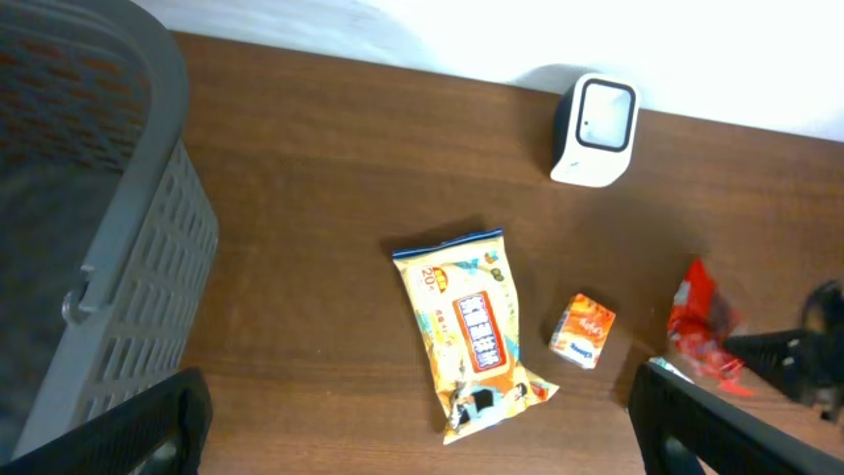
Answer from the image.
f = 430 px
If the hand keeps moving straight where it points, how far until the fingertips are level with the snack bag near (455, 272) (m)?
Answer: 0.361 m
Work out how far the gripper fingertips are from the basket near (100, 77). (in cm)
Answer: 34.9 cm
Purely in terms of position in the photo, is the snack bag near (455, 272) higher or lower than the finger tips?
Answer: higher
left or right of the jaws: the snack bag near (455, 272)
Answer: right
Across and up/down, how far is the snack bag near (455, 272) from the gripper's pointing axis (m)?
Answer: 0.036 m right, 0.183 m down
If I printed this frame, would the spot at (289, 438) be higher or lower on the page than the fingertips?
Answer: lower
